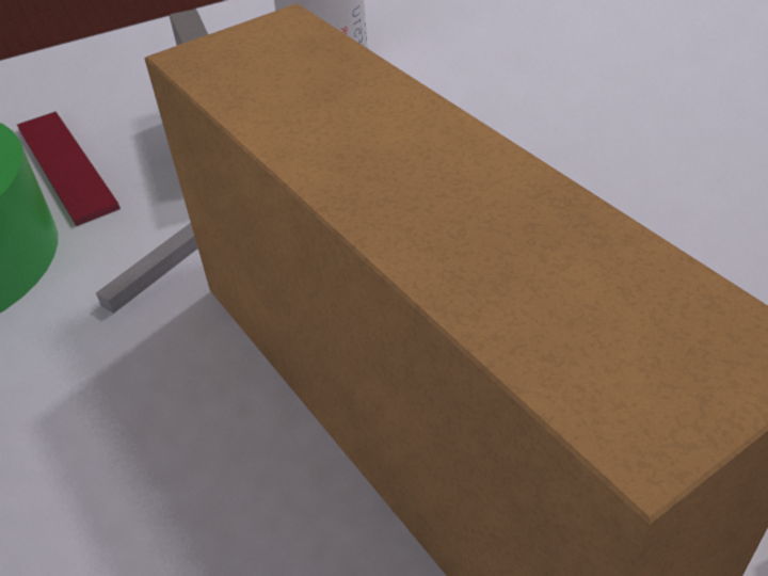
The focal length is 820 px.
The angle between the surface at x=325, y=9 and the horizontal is 90°.
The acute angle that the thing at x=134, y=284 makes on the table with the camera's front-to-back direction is 39°.
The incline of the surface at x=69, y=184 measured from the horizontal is 0°.
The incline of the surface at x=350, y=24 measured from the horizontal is 90°.
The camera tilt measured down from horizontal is 44°.
